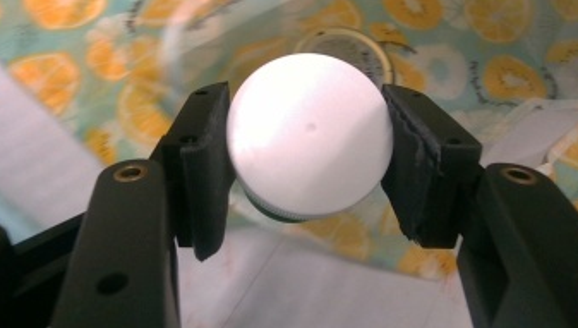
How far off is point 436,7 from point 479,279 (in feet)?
0.911

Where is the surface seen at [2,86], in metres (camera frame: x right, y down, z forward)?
(-0.179, -0.048, 0.224)

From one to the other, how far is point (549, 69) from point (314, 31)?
17.8cm

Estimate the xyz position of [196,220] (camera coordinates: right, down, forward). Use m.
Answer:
(-0.019, 0.011, 0.074)

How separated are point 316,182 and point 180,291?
15.1 cm

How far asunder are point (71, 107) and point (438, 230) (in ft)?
0.740

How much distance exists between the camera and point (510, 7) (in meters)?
0.284

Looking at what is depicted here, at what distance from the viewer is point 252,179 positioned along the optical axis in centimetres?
8.2

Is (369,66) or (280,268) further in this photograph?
(369,66)

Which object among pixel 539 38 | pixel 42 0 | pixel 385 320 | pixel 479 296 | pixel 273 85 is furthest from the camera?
pixel 539 38

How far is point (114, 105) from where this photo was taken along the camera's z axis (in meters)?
0.226

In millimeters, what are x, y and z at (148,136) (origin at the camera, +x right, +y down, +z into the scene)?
(-86, -17, 223)

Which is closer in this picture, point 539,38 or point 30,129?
point 30,129

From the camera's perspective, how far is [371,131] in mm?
84

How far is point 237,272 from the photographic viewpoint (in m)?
0.209

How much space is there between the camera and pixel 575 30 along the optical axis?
25.4cm

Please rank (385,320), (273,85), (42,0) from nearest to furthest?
(273,85), (385,320), (42,0)

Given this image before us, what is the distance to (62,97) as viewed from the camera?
8.75 inches

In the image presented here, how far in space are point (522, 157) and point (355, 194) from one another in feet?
0.749

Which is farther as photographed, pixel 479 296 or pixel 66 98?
pixel 66 98

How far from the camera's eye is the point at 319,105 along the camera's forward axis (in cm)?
8.4

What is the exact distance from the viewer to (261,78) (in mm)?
85

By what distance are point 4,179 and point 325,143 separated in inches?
8.28
